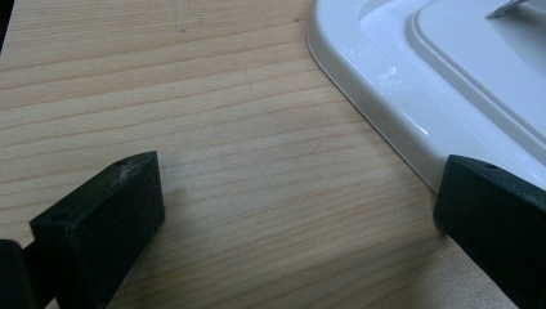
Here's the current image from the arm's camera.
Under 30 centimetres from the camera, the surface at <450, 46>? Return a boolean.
true

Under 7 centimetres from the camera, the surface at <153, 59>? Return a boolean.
false

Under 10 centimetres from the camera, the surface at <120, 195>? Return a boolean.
true

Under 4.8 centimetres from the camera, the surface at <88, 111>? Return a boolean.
false

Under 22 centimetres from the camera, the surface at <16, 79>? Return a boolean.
true

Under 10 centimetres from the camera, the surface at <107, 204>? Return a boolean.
true

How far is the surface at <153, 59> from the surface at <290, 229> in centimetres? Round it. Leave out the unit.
10

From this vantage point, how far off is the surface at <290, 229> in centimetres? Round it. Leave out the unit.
9

